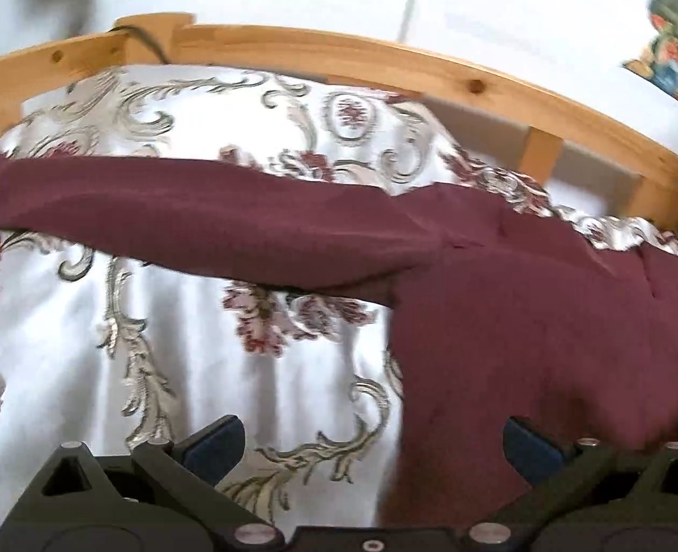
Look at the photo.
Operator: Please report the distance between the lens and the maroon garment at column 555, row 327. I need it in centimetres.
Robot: Estimated at 28 centimetres.
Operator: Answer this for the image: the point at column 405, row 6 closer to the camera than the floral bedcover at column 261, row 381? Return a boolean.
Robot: false
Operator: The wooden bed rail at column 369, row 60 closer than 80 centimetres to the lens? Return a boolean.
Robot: true
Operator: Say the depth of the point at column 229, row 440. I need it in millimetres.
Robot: Somewhere near 120 millimetres.
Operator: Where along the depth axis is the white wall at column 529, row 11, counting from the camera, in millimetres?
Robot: The camera is 417 millimetres from the white wall at column 529, row 11.
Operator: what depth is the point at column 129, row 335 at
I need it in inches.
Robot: That's 7 inches.
